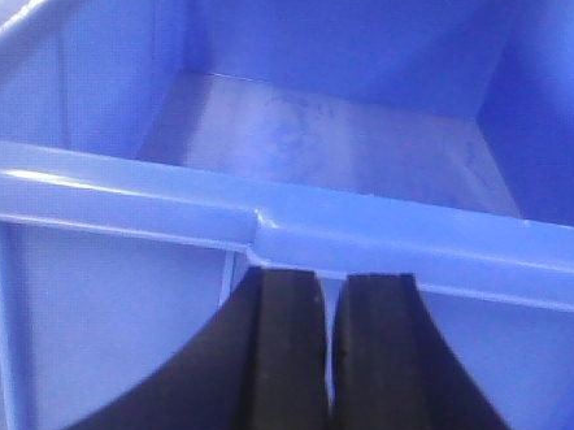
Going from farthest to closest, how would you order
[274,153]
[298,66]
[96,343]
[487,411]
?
[298,66], [274,153], [96,343], [487,411]

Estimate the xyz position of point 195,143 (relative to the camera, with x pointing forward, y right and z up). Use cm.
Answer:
(52.2, -7.5, 5.9)

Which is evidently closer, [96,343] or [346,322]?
[346,322]

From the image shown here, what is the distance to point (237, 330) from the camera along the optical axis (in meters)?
0.097

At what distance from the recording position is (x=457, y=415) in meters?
0.081

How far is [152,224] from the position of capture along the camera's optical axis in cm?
17.9

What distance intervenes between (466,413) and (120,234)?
0.122 meters

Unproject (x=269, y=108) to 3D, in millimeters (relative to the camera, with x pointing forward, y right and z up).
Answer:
(597, -17, 100)

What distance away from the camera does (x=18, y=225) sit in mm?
188

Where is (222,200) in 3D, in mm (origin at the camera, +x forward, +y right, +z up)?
(178, -18, 4)

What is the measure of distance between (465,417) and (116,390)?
186 millimetres

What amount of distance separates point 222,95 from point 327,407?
1.772 feet

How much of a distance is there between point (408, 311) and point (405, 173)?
45.3 centimetres

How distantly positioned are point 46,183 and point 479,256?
11.9cm

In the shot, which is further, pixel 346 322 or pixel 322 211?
pixel 322 211

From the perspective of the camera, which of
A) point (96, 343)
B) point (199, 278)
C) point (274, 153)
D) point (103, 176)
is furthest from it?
point (274, 153)

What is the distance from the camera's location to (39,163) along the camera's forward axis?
6.91 inches

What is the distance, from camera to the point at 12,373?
228 mm

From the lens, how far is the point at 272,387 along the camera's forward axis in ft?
0.281

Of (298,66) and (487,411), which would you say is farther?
(298,66)

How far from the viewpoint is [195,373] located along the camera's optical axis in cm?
8.6

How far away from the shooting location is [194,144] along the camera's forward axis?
1.704 feet

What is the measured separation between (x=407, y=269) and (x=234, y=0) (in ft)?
1.516
